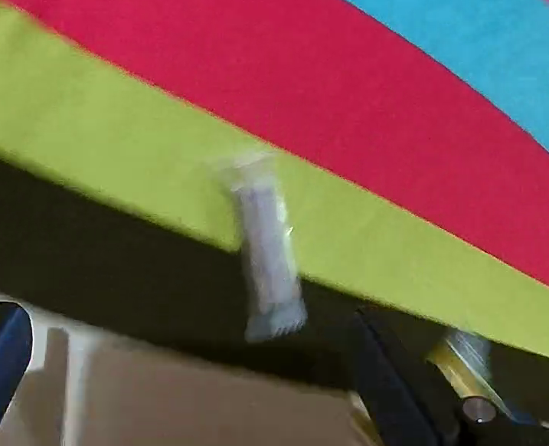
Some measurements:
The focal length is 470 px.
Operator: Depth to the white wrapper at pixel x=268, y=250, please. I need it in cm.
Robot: 14.9 cm
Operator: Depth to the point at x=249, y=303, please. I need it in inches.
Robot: 5.9 in
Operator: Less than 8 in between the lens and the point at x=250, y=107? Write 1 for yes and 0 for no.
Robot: 1
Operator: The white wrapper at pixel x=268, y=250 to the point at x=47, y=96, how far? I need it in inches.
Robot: 3.3 in
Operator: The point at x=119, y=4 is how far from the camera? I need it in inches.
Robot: 5.2 in
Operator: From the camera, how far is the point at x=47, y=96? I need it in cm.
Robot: 12.5 cm
